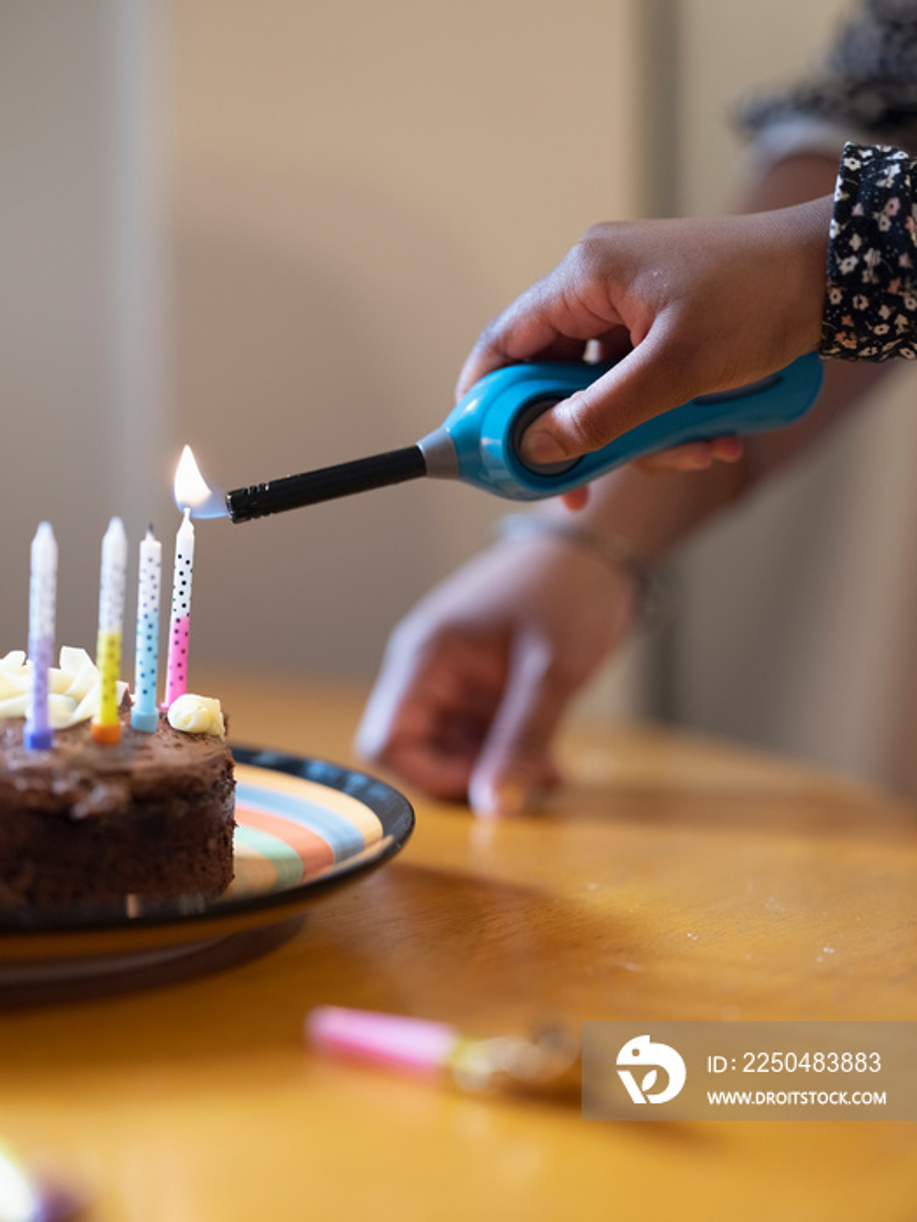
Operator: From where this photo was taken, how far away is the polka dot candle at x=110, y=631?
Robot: 0.524 m
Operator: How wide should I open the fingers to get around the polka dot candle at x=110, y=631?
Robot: 0.006 m
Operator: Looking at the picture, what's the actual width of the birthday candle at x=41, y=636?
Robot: 0.006 m
